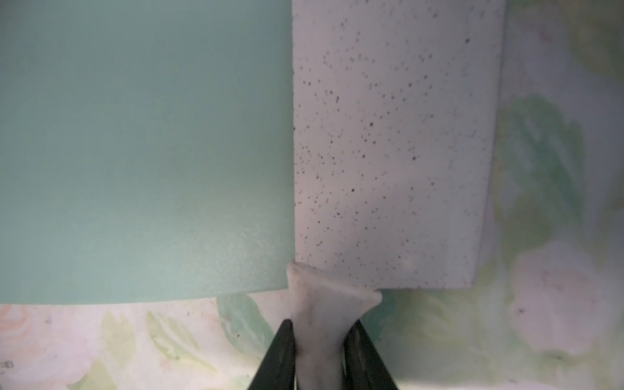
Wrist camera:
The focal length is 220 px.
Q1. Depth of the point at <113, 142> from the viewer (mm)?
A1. 91 millimeters

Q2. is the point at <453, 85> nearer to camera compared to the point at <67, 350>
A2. yes

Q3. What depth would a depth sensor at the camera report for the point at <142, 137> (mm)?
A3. 89 millimeters

